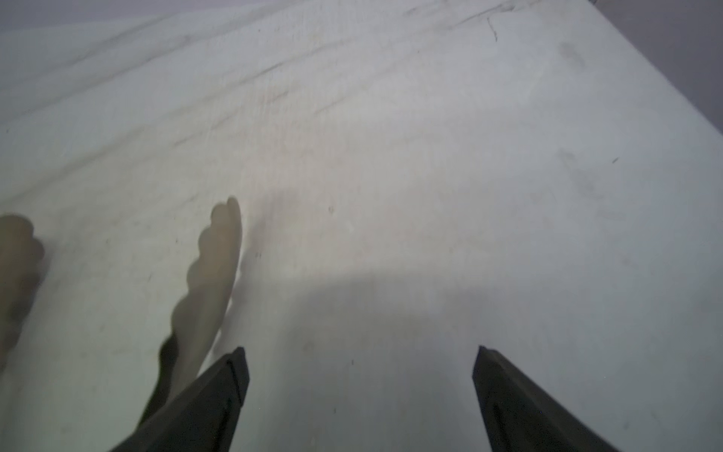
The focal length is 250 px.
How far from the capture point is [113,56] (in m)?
0.236

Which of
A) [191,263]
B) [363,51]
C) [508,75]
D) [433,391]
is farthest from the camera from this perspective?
[363,51]

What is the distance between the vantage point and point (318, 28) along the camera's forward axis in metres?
0.239

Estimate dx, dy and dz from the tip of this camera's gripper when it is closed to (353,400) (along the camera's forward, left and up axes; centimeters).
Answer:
(1.1, 0.2, -2.0)

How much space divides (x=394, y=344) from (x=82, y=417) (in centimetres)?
13.7

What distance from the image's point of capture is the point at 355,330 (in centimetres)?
11.8

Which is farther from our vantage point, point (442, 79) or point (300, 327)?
point (442, 79)

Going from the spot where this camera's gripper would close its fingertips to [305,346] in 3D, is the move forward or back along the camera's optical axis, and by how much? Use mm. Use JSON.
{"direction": "forward", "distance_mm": 21}

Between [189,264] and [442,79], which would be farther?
[442,79]

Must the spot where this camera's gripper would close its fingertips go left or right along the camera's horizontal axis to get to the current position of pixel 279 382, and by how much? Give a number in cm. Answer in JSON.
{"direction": "left", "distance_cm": 3.4}

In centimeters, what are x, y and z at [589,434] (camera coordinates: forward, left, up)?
(6.2, -5.7, -4.9)

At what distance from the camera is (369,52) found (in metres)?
0.216

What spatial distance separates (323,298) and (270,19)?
10.45 inches

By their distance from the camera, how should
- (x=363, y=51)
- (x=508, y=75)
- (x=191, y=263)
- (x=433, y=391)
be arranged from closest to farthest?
(x=433, y=391) < (x=191, y=263) < (x=508, y=75) < (x=363, y=51)

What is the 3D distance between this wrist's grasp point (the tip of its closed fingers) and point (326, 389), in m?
0.025

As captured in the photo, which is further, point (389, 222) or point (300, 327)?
point (389, 222)

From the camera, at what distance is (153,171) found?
6.64 inches

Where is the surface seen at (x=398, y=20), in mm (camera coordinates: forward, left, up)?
(236, -39, 174)

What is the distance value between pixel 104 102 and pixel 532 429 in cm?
31.9

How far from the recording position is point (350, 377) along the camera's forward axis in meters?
0.110

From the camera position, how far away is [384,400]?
10.6 centimetres

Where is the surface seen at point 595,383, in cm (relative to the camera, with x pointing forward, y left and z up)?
(10.5, -9.9, -6.3)

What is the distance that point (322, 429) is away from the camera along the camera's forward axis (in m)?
0.103

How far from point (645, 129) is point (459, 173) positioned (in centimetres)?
13.0

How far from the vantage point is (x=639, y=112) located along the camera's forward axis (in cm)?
17.2

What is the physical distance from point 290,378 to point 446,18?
11.44 inches

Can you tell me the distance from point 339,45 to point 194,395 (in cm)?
24.6
